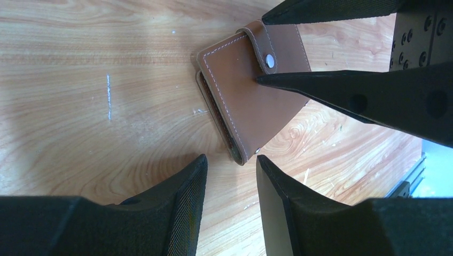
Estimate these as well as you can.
Question: Along the tool's pointing axis, how far past the tip is the brown card holder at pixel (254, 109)? A rough figure will do.
Answer: 4 cm

Question: Hey, is the hand aimed at the brown card holder to within about 5 cm? Reply YES or NO.
Answer: YES

